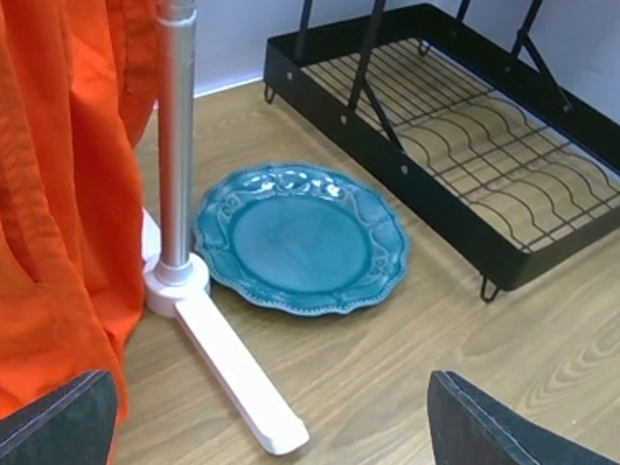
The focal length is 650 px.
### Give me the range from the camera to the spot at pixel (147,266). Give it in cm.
54.5

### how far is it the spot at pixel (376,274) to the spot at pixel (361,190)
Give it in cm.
11.0

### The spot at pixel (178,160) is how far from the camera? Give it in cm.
45.3

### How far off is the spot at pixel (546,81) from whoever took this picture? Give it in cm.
81.0

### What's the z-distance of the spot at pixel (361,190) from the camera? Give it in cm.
67.3

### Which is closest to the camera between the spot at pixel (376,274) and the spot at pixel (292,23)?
spot at pixel (376,274)

